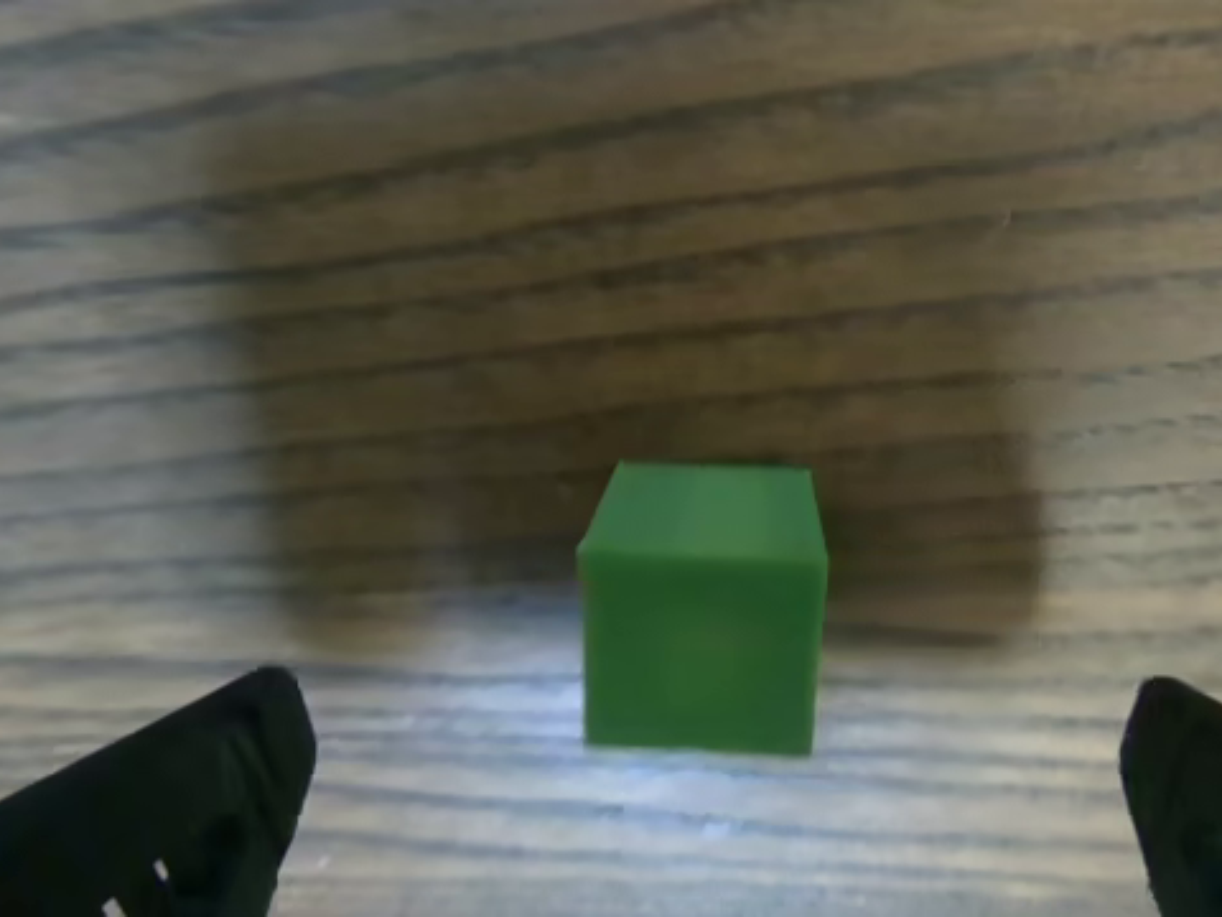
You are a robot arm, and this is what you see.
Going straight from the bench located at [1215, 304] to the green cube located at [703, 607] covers 7.5 centimetres.
